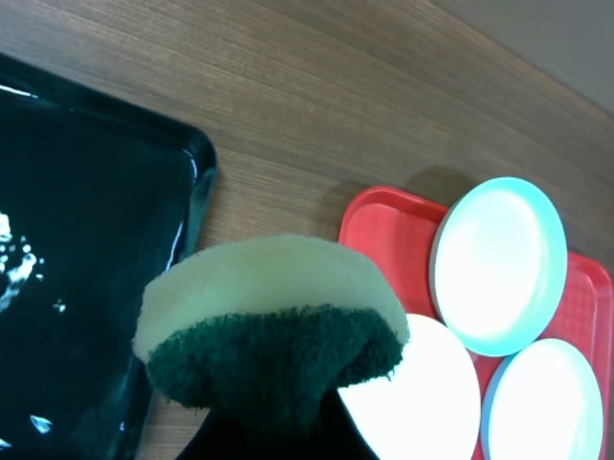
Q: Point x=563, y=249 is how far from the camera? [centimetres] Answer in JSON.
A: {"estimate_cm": 46.6}
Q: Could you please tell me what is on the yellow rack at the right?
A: The rack at the right is actually red, and it holds pale, rounded dishes.
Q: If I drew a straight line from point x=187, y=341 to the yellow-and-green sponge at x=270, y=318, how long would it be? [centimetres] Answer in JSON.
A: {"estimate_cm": 1.3}
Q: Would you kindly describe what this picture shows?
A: A gripper holds a yellow-and-green sponge above a wood-look surface, with a dark, shiny tray on the left and pale dishes in a red rack on the right.
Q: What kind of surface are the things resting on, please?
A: They are resting on a brown surface with a wood-grain look.
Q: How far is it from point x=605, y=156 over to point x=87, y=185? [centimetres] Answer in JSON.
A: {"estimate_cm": 62.9}
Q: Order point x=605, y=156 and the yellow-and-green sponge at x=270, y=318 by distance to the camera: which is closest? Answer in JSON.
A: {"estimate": "yellow-and-green sponge at x=270, y=318"}
